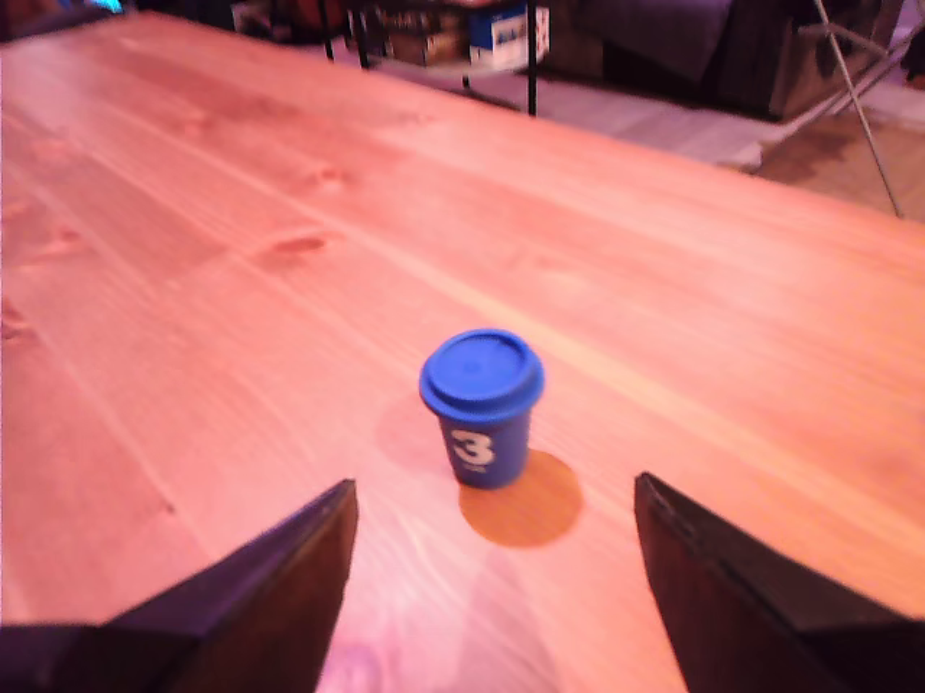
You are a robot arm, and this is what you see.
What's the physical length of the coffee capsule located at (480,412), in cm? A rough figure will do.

5

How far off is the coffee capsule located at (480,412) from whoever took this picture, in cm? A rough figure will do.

18

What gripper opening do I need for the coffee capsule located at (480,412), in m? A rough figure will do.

0.03

